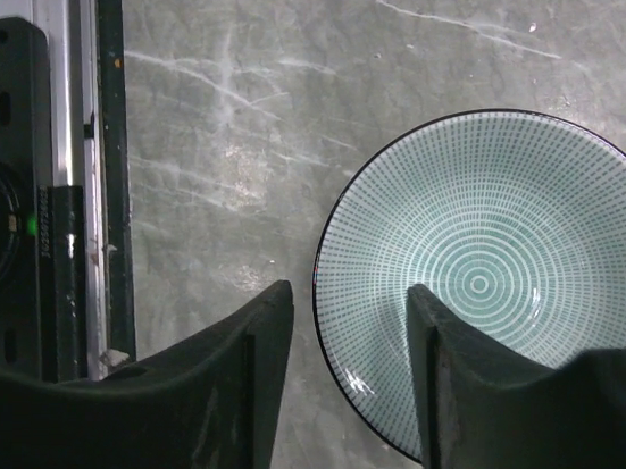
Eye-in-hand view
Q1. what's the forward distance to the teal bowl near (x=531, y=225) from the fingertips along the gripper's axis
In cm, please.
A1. about 2.9 centimetres

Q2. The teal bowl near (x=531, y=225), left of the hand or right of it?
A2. right

